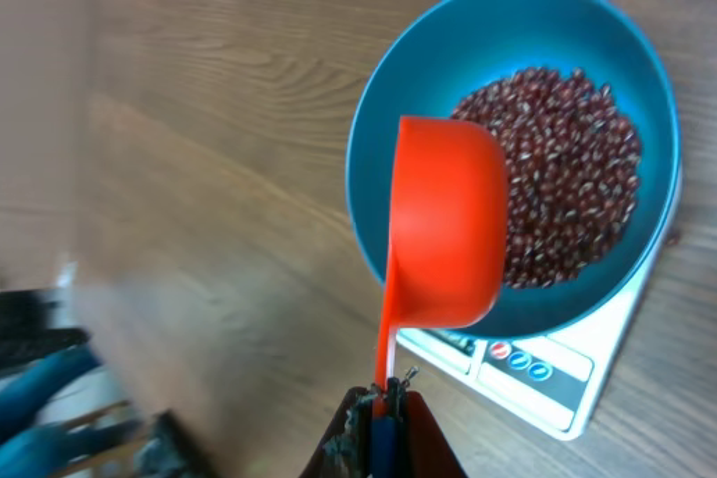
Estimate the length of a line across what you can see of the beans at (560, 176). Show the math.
Real size: about 11.2 cm
Edges: (527, 69), (588, 262)
Size in the image = sqrt((588 - 527)^2 + (262 - 69)^2) = 202 px
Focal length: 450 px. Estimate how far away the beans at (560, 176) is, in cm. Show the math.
Distance = focal length * real size / size in the image = 450 * 11.2 / 202 = 25.0 cm
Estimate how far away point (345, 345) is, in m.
0.409
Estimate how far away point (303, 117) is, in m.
0.433
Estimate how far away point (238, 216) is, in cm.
50.3
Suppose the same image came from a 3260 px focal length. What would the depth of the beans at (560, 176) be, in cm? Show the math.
Distance = focal length * real size / size in the image = 3260 * 11.2 / 202 = 180.8 cm
